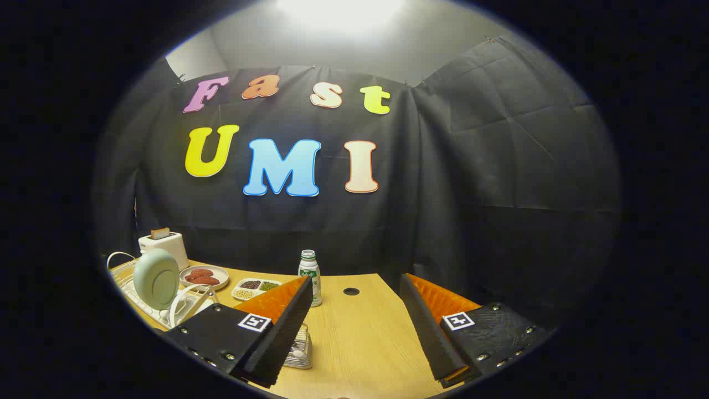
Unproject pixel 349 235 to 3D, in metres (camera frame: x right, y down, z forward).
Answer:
(-0.042, 0.150, 0.829)

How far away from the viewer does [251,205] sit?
2.293 feet

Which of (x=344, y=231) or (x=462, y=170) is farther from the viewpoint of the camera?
(x=344, y=231)

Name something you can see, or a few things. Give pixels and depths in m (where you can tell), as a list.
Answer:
- small white bottle (309, 276)
- white toaster (165, 245)
- clear mesh basket (298, 349)
- table (360, 338): 0.280 m
- pale green plate (156, 277)
- white wire dish rack (138, 292)

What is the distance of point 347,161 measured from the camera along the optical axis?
85.0cm

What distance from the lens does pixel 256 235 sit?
698 millimetres

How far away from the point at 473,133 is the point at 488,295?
2.439 feet

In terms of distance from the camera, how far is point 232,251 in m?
0.651

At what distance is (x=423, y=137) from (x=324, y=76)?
76.4cm

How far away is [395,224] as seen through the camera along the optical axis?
2.860ft

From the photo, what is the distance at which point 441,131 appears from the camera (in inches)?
30.64

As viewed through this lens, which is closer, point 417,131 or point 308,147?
point 308,147

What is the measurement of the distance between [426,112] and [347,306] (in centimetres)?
113.0

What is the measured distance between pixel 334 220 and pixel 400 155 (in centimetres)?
51.5

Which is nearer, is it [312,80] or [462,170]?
[462,170]

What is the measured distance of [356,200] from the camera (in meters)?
0.849

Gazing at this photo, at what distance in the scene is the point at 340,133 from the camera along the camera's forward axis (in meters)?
0.849

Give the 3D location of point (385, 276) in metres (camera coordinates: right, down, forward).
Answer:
(0.133, 0.403, 0.843)
